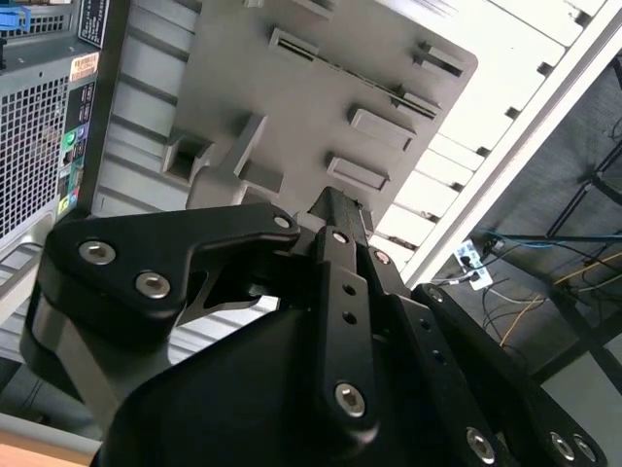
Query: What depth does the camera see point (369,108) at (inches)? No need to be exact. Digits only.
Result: 13
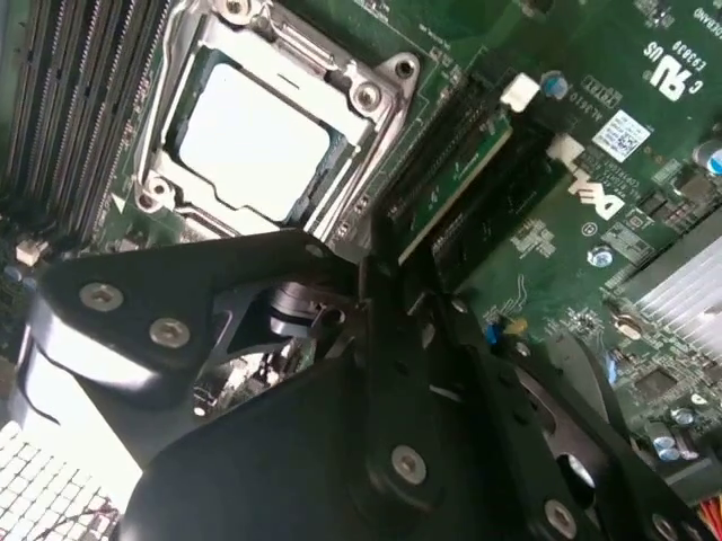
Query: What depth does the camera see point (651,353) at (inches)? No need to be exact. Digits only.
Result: 7
